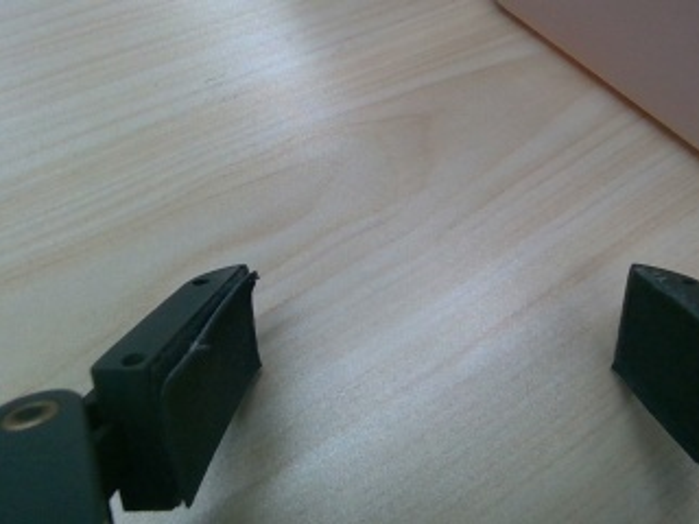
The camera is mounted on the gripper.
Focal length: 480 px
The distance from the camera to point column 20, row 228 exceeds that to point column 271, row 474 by 3.3cm.
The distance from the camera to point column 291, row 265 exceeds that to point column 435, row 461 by 2.4cm.
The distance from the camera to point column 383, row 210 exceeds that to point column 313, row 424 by 2.5cm.
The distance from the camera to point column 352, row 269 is 11.6cm.
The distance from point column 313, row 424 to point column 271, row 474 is 1.2cm.
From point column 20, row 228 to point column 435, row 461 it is 11.7cm.
